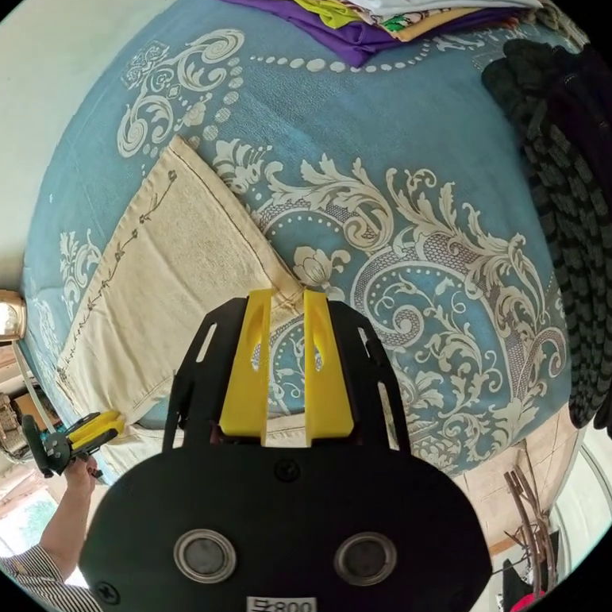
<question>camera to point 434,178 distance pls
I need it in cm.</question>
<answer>14.2 centimeters</answer>
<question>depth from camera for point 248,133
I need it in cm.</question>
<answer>16.2 centimeters</answer>
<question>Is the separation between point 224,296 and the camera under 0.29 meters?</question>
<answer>Yes</answer>
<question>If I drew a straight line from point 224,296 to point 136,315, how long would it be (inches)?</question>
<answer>6.0 inches</answer>
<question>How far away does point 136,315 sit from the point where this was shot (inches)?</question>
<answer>9.5 inches</answer>
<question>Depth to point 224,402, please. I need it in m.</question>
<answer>0.064 meters</answer>
